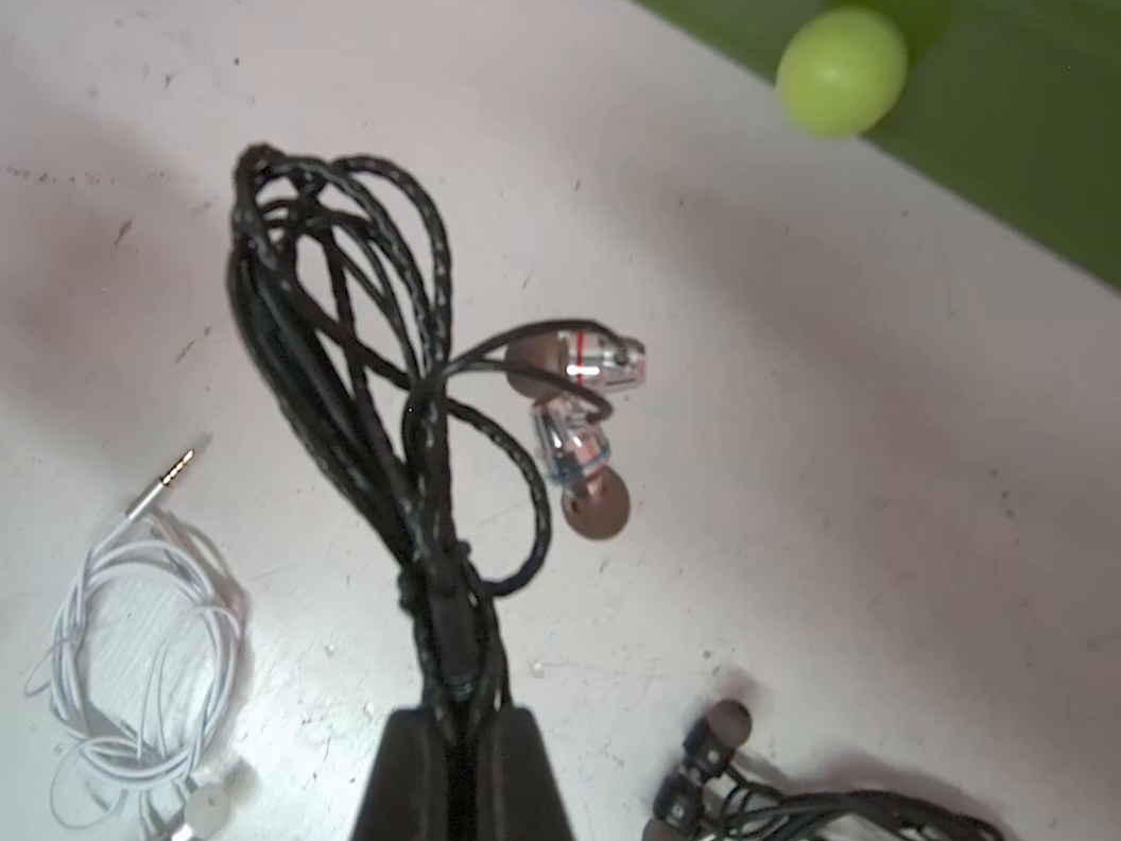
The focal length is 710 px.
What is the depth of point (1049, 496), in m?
0.210
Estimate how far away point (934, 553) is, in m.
0.212
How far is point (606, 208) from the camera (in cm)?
25.3
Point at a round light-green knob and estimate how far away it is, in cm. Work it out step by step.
Pixel: (845, 56)
Opposite edges: (800, 29), (885, 114)
Span in the image = √((885 - 800)² + (114 - 29)²) = 120 px
Physical span ≈ 2.4 cm
Depth = focal length × physical span / span in the image = 710 × 2.4 / 120 = 14.2 cm
